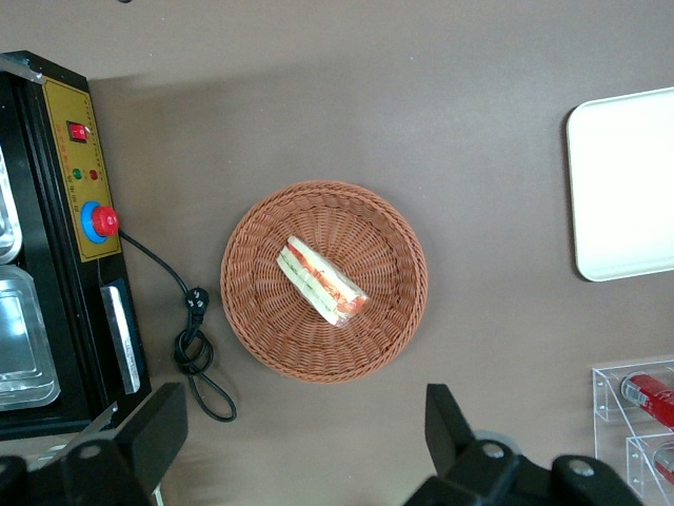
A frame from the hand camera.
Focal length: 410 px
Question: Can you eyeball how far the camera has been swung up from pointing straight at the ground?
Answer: About 8 deg.

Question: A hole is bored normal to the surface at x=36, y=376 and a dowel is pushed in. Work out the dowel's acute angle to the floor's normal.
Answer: About 7 deg.

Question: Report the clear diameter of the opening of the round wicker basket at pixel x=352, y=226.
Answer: About 27 cm.

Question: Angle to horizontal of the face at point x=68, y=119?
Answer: About 87 deg.

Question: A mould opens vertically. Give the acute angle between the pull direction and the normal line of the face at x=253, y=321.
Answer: About 58 deg.

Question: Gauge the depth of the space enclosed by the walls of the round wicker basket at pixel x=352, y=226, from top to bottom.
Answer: About 4 cm.

